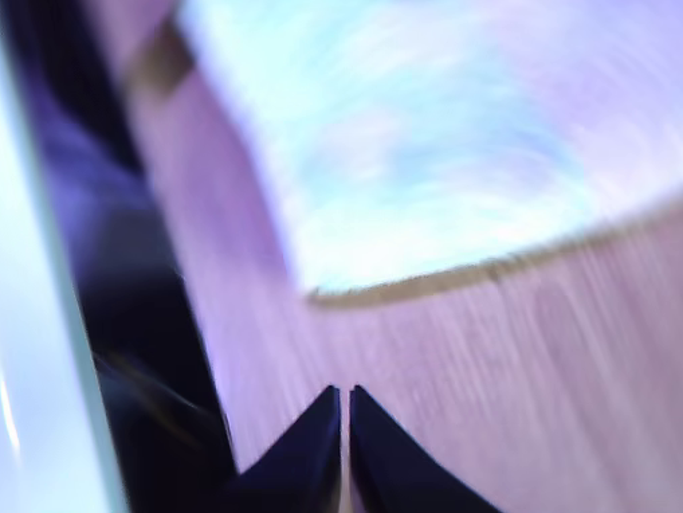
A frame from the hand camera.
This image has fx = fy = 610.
Can you see whether pixel (x=176, y=465) or pixel (x=251, y=113) is farther from the camera?
1: pixel (x=176, y=465)
2: pixel (x=251, y=113)
Answer:
2
Pixel (x=16, y=477) is it farther from camera than the towel at (x=393, y=126)?
1: Yes
2: No
Answer:
2
the depth at pixel (x=255, y=160)?
1: 9.9 centimetres
2: 5.1 centimetres
3: 19.1 centimetres
Answer:
3
distance from camera to pixel (x=383, y=449)?
1: 19.8 centimetres
2: 39.6 centimetres
3: 9.9 centimetres
Answer:
3
For this image, determine the depth of pixel (x=663, y=365).
1: 38.9 centimetres
2: 17.6 centimetres
3: 26.2 centimetres
Answer:
2
